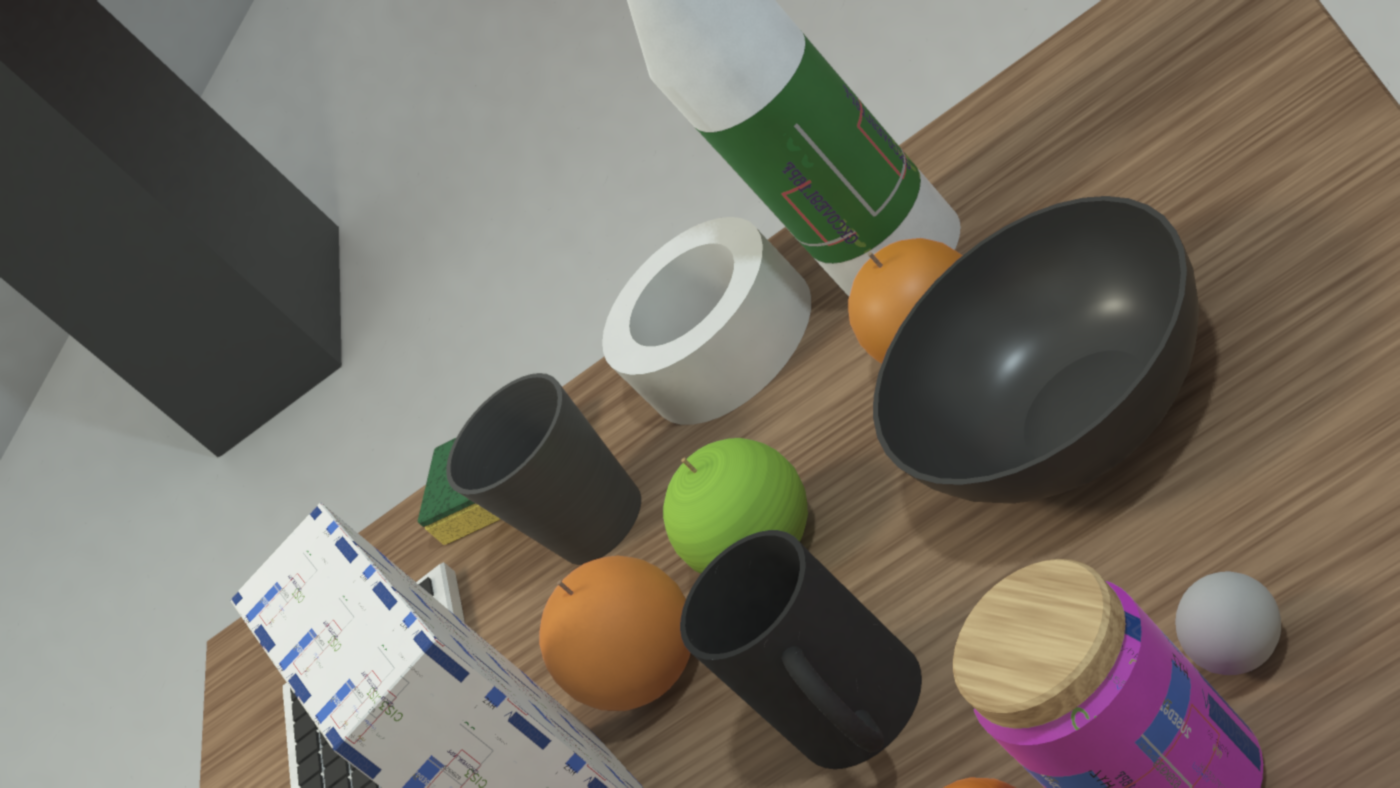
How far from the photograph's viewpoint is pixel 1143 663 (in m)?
0.90

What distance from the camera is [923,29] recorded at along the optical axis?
2.88 meters

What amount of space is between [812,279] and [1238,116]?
27.4 centimetres

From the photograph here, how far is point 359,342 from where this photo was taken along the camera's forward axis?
3306 mm

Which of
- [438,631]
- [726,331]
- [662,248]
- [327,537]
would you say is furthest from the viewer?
[662,248]

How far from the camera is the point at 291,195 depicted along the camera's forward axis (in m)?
3.50

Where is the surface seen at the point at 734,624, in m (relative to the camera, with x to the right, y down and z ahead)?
(0.016, 0.109, 1.126)

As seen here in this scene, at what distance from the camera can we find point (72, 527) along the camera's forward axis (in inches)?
138.38

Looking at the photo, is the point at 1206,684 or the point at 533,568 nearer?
the point at 1206,684

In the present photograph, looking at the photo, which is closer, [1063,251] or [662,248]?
[1063,251]

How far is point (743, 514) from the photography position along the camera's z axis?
3.931 ft

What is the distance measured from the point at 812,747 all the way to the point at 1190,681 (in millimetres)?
234

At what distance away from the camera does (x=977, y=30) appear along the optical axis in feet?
9.20

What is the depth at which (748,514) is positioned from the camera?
119.8cm

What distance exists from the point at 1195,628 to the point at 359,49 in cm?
317.6

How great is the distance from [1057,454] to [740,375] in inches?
12.27

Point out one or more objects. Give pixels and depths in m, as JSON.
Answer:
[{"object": "jar", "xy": [1095, 688], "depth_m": 0.890}]

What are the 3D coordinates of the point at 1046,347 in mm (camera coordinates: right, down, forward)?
(174, -23, 1202)
